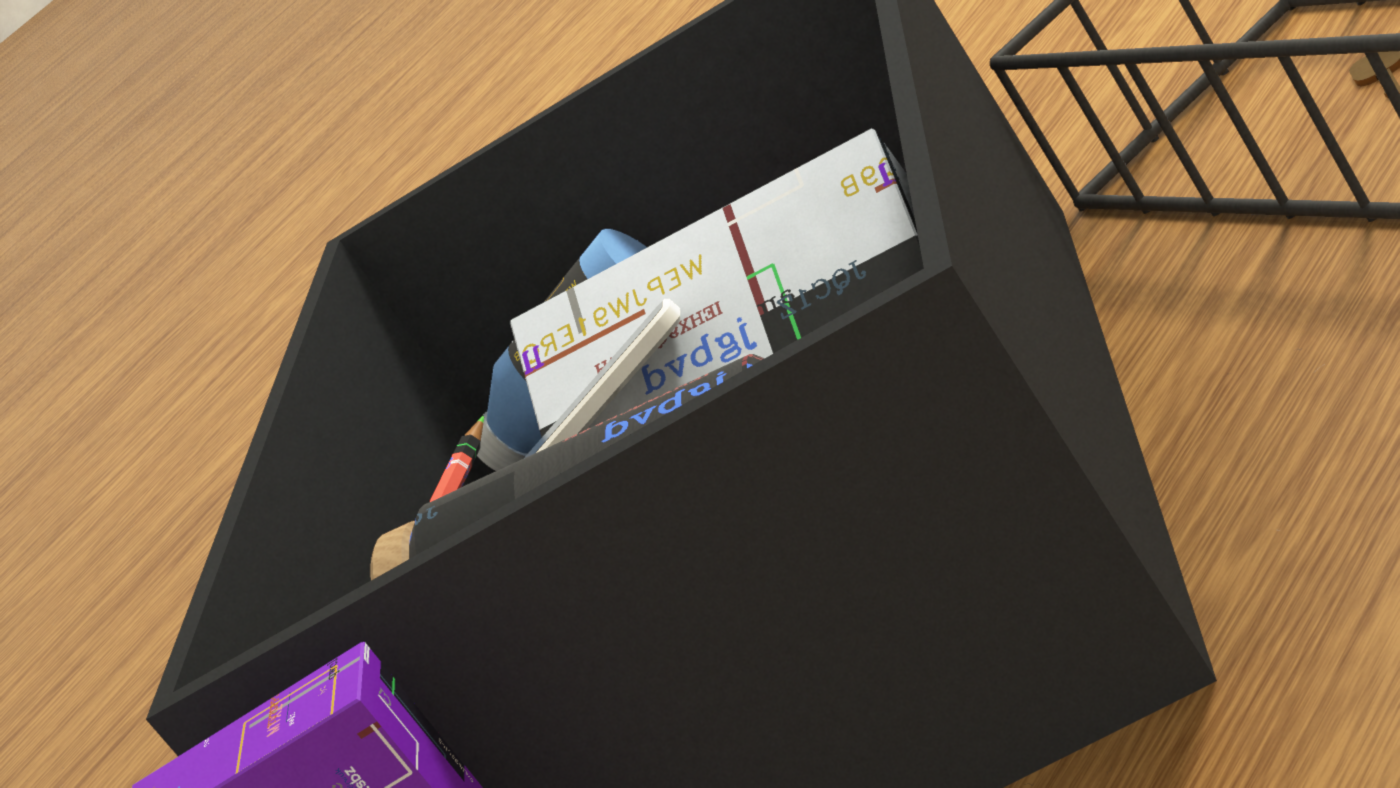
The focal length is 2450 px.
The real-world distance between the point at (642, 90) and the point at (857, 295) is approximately 9.4 in.
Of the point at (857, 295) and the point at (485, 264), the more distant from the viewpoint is the point at (485, 264).
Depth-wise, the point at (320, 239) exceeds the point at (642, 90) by 30.4 in.
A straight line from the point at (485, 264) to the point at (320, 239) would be 29.9 in long.
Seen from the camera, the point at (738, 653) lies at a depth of 30.7 in.
